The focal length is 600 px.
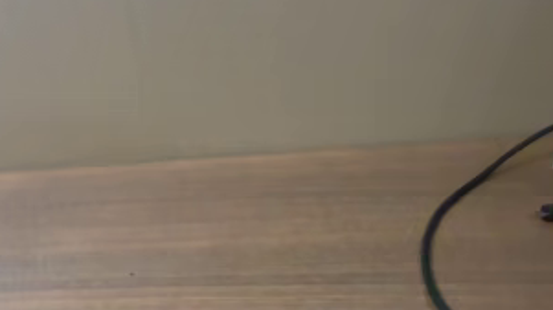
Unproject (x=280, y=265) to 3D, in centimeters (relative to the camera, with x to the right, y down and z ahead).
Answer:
(0.3, 8.4, 45.0)

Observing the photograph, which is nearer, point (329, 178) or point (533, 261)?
point (533, 261)

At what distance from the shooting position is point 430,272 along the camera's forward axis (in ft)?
1.372

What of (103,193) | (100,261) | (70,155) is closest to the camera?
(100,261)

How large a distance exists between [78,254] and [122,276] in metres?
0.061

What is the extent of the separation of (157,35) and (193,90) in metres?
0.067

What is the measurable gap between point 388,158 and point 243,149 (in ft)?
0.517

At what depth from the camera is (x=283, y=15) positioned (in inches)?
23.05

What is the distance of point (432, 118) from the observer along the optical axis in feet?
2.008

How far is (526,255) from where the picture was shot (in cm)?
42.2

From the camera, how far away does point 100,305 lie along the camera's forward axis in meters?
0.432

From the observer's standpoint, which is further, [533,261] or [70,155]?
[70,155]

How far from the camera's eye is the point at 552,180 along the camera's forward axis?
51.5 centimetres

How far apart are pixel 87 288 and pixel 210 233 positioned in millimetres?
109

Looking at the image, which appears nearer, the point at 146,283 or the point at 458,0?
the point at 146,283

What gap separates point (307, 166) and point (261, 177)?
0.162 feet

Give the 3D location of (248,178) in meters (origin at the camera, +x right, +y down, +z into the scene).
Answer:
(-0.027, 0.024, 0.595)

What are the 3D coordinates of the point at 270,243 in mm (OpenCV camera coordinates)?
(-4, 71, 479)

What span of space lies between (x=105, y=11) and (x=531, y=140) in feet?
1.455

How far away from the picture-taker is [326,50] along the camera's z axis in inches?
23.41

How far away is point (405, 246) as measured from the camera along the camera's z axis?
17.82 inches

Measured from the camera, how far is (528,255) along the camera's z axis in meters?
0.421

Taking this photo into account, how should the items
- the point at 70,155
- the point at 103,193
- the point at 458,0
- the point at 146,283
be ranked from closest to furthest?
the point at 146,283 < the point at 458,0 < the point at 103,193 < the point at 70,155
